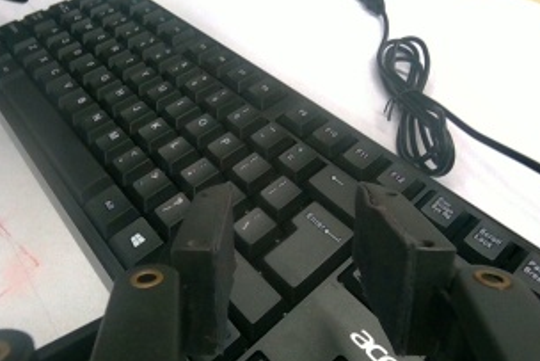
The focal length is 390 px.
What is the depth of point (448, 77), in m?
0.244
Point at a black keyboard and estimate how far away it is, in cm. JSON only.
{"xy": [146, 118], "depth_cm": 19.8}
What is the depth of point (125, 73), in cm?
22.3
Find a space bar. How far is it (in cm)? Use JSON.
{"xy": [87, 180], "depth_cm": 17.4}
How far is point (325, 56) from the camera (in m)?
0.262
